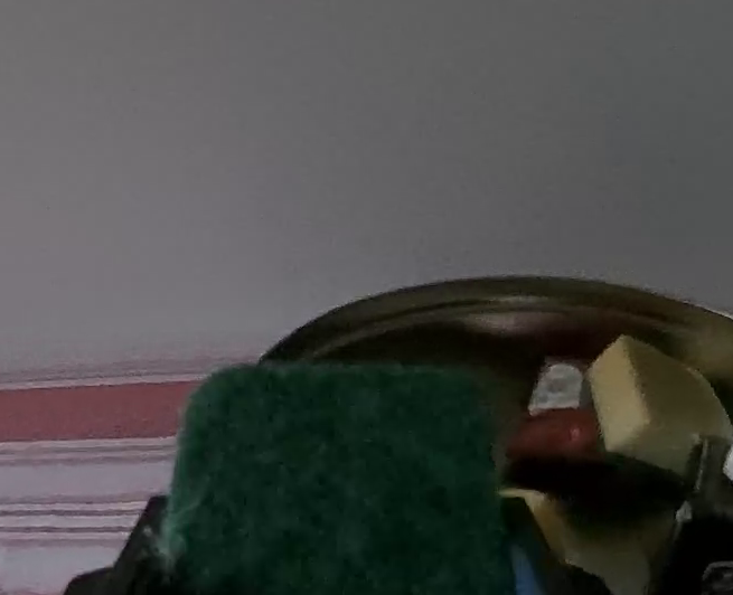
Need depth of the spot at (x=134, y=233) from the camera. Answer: 355 mm
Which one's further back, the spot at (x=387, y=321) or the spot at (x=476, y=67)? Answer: The spot at (x=476, y=67)
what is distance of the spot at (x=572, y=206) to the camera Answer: 391 mm
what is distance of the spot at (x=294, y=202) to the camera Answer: 364 mm
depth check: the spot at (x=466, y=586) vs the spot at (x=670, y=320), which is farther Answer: The spot at (x=670, y=320)
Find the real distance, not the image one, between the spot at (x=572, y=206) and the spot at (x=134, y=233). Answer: 247 mm
